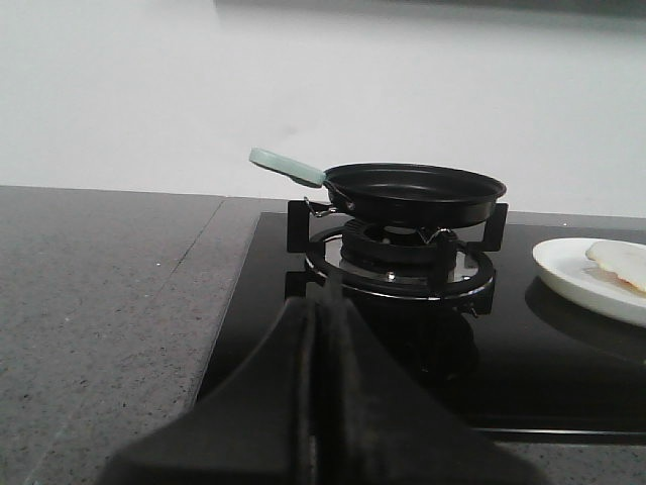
### Which sits in front relative to the camera, the black cooktop at pixel (565, 384) or the point at (253, 198)?
the black cooktop at pixel (565, 384)

### Say the depth of the point at (606, 439). Give it in cm. No need to be exact.
26 centimeters

### How far is the point at (345, 463) from where the picture was taken? Give it in cm. No need to be exact.
7 centimeters

### How far from the camera would you say the point at (437, 176) is? Give it in cm. No need to be exact.
52 centimeters

### In this picture, how far from the camera is the point at (393, 332)? Give it in cm. No need to be exact.
36 centimeters

### What's the z-distance of the point at (164, 314) from the camera? Give it in cm. No need to be exact.
37 centimeters

### Find the depth of the point at (225, 292). Give it in cm. No need to be exact.
41 centimeters

